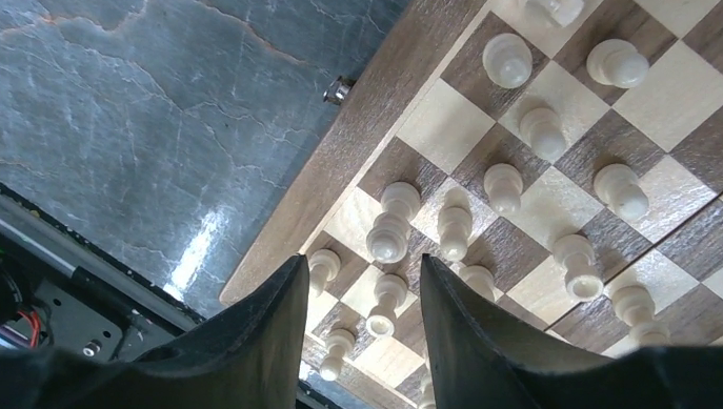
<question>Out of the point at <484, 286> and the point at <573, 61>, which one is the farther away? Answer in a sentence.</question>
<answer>That would be the point at <484, 286>.</answer>
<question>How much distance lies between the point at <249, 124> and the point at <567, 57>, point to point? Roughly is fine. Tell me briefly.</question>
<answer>~15 cm</answer>
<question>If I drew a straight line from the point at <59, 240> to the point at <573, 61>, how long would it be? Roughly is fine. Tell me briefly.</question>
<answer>Estimated: 33 cm.</answer>
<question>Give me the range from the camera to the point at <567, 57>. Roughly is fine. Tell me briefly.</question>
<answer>About 17 cm from the camera.</answer>
